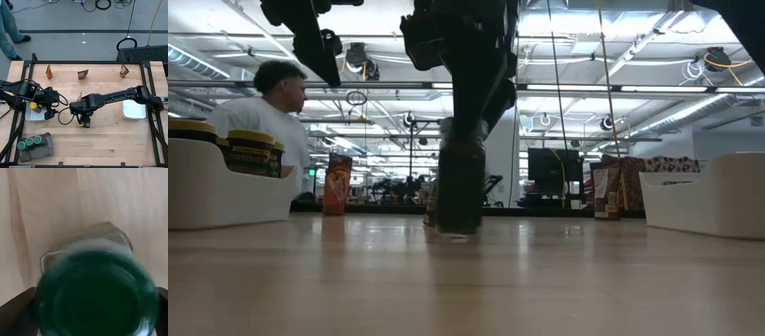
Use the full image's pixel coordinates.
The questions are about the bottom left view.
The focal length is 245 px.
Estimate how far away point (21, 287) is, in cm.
19.9
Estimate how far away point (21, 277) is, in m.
0.198
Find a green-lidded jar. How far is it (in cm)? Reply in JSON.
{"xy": [95, 304], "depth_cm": 8.8}
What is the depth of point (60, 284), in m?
0.088
